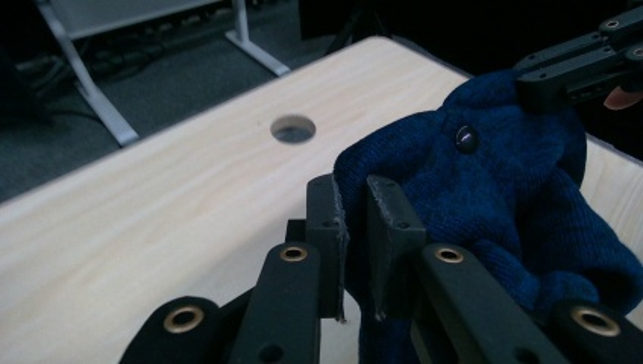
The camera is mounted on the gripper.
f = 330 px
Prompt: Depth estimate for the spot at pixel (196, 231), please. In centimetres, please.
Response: 27.3 centimetres.

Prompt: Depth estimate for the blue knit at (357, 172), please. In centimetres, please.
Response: 10.0 centimetres.

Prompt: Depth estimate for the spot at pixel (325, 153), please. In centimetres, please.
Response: 34.1 centimetres.

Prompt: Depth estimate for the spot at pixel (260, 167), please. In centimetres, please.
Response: 32.3 centimetres.

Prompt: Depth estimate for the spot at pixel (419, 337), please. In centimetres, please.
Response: 6.9 centimetres.

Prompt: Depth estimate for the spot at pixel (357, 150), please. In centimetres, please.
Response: 10.1 centimetres.

